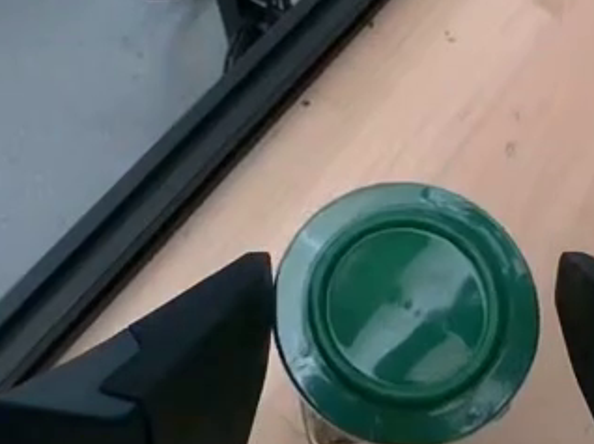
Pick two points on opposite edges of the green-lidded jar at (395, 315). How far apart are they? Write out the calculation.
Real size ≈ 4.2 cm
Edges: (276, 321), (539, 309)
Size in pixels = sqrt((539 - 276)^2 + (321 - 309)^2) = 263 px
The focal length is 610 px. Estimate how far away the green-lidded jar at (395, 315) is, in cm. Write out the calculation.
Depth = focal length * real size / size in pixels = 610 * 4.2 / 263 = 9.7 cm
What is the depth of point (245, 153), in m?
0.225
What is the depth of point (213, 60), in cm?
120.8
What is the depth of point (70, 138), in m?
1.133
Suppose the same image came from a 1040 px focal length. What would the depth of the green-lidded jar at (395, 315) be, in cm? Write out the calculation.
Depth = focal length * real size / size in pixels = 1040 * 4.2 / 263 = 16.6 cm
